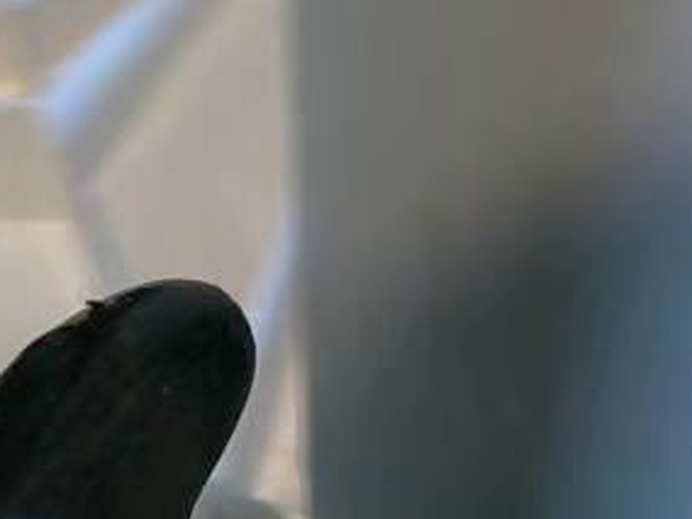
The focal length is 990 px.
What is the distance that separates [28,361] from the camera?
7.8cm

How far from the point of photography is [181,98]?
0.840 feet

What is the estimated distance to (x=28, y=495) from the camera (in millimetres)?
67

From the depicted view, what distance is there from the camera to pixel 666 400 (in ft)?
0.18

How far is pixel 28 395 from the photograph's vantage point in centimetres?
7.4

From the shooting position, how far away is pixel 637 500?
58 mm

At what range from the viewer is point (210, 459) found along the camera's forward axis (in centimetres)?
9.0

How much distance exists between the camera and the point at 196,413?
0.09 metres
